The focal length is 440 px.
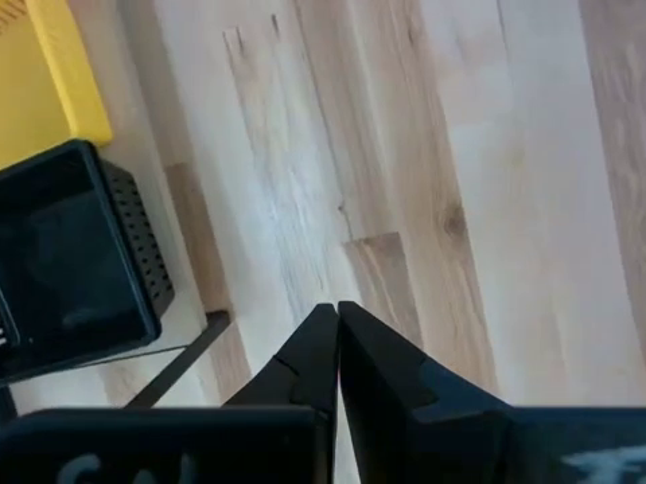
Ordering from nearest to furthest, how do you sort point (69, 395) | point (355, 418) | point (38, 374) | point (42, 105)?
point (355, 418) < point (38, 374) < point (42, 105) < point (69, 395)

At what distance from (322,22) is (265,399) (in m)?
0.287

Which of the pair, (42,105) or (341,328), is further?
(42,105)

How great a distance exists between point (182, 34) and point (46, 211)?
0.516ft

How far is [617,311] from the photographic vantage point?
0.294 meters

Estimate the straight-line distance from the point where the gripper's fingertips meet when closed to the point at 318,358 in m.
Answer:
0.036

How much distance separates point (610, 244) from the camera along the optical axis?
288mm

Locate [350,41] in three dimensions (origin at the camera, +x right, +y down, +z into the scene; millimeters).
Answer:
(18, -133, 291)

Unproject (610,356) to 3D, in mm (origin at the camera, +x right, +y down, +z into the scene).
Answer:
(189, 76, 298)

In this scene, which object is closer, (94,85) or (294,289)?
(94,85)

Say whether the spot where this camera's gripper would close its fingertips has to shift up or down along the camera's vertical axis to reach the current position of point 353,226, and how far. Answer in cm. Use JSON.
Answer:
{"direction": "up", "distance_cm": 3.1}

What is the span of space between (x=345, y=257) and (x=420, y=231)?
2.15 inches

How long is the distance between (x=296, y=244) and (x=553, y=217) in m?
0.171

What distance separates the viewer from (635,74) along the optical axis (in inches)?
10.76

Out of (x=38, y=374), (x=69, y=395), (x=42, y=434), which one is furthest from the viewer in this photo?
(x=69, y=395)

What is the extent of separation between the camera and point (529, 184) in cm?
29.0

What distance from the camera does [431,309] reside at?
1.014 feet

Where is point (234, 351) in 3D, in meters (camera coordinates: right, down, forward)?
(-0.069, 0.085, 0.333)

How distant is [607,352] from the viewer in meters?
0.298

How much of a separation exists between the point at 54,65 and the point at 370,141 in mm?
191

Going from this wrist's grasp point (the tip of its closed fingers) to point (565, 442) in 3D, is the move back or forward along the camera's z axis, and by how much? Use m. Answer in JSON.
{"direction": "back", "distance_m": 0.073}

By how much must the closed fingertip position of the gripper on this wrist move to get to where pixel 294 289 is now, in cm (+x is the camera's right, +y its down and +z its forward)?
(-2.4, 1.5, 21.0)

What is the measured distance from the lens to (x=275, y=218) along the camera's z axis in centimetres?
31.5

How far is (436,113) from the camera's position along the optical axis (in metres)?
0.291

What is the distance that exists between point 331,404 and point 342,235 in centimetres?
25.1

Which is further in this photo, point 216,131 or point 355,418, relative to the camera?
point 216,131

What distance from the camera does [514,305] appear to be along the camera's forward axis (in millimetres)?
301
